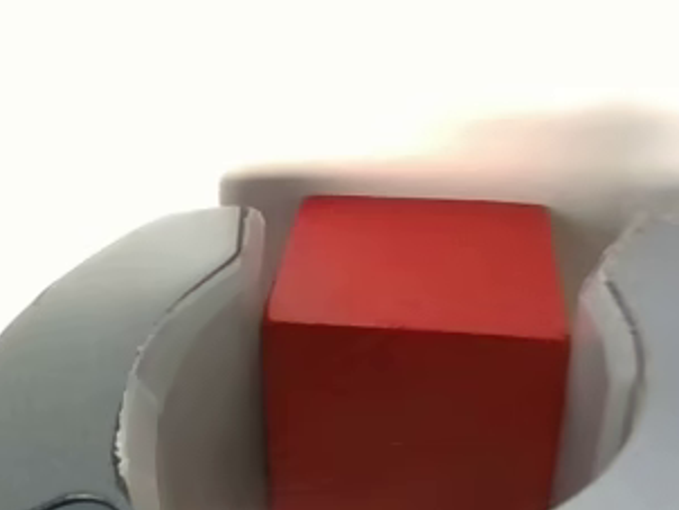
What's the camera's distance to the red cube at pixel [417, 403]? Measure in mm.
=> 113mm.
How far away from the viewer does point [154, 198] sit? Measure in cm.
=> 15.2cm.
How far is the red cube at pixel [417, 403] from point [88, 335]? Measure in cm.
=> 4.4cm.
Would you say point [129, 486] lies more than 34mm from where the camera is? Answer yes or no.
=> Yes.
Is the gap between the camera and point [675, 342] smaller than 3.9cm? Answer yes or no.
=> No.
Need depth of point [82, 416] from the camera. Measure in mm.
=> 80mm.
